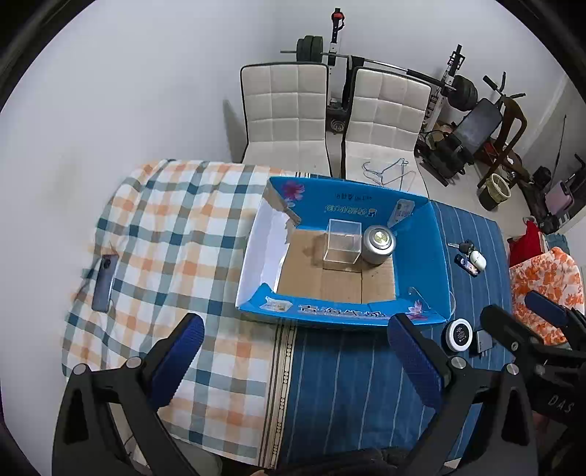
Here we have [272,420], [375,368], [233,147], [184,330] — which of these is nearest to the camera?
[184,330]

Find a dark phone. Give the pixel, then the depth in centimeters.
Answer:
[104, 276], 42.2 centimeters

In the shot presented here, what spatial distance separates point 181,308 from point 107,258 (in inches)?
11.33

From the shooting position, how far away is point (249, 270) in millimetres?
355

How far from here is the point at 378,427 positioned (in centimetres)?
30.4

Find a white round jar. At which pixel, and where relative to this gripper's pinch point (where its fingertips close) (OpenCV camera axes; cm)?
[460, 333], offset (35.2, 14.5, 22.2)

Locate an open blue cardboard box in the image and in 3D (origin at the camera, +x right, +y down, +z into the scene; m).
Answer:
(421,249), at (0.244, 0.002, 0.384)

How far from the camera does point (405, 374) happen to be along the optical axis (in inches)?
13.68

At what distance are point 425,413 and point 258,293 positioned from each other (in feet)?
1.398

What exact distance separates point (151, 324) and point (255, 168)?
456 mm

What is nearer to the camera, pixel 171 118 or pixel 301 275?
pixel 301 275

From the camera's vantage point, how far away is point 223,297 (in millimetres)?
419

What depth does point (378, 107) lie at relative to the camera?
866mm

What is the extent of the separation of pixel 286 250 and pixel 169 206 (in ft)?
1.049

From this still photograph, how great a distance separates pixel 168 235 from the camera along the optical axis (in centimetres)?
47.1

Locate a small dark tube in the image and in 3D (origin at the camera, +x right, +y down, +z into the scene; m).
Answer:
(466, 265), at (0.426, 0.041, 0.433)

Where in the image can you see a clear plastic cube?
[342, 244]

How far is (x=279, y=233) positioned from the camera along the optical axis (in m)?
0.445

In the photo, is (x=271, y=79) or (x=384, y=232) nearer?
(x=384, y=232)

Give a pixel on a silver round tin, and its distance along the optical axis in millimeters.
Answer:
(379, 243), 401 millimeters

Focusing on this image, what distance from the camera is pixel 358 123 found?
0.955m

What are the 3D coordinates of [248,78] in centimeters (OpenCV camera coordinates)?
(-20.5, -76.2, 77.5)

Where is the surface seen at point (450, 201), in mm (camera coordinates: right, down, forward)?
(1229, -370, 1428)
